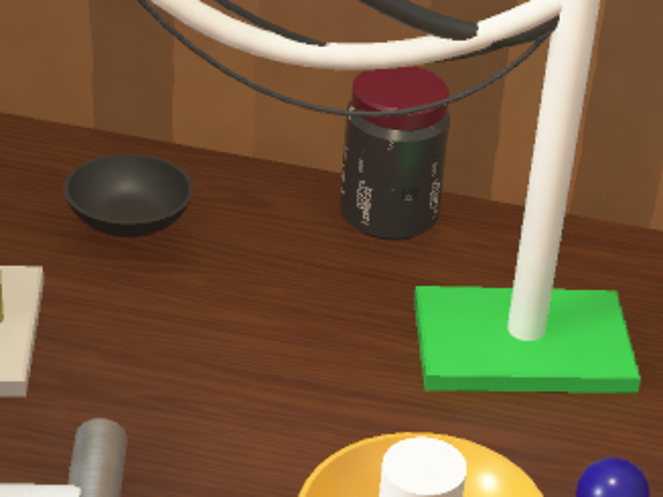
<question>the jar at (394, 153) further from lens than the spot at pixel (286, 84)
Yes or no?</question>
<answer>no</answer>
<question>What's the z-distance of the bowl at (128, 193) from the camera? Use a full sentence.</question>
<answer>The z-distance from the camera to the bowl at (128, 193) is 45.2 inches.</answer>
<question>At what distance from the camera does the spot at pixel (619, 358) appear? Use a full sentence.</question>
<answer>Measured from the camera, the spot at pixel (619, 358) is 40.3 inches away.</answer>
<question>What is the true 3D distance from the bowl at (128, 193) to the jar at (394, 153)? Use a full sentence.</question>
<answer>The distance separating the bowl at (128, 193) and the jar at (394, 153) is roughly 7.1 inches.</answer>
<question>closest to cam between the spot at pixel (499, 96) and the spot at pixel (372, 299)? Use a full sentence.</question>
<answer>Between the spot at pixel (499, 96) and the spot at pixel (372, 299), the one more in the foreground is the spot at pixel (372, 299).</answer>
<question>Find the distance between the spot at pixel (372, 299) and the spot at pixel (118, 487). Use a full sentence.</question>
<answer>The straight-line distance between the spot at pixel (372, 299) and the spot at pixel (118, 487) is 9.2 inches.</answer>
<question>How much distance separates the camera from the spot at pixel (631, 189)? Use a full sentence.</question>
<answer>The distance from the camera to the spot at pixel (631, 189) is 49.7 inches.</answer>
<question>I'd like the distance from the camera to the spot at pixel (118, 487). Use a full sentence.</question>
<answer>The spot at pixel (118, 487) sits 35.8 inches from the camera.</answer>
